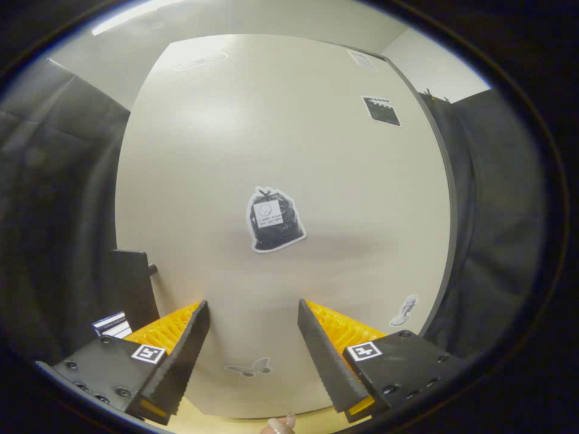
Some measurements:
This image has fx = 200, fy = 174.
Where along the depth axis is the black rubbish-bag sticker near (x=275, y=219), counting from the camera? 5.6 inches
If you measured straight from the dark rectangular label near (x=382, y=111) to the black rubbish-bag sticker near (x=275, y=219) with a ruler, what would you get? 6.7 inches
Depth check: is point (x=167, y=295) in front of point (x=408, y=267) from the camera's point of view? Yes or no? Yes
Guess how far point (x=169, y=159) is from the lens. 5.1 inches
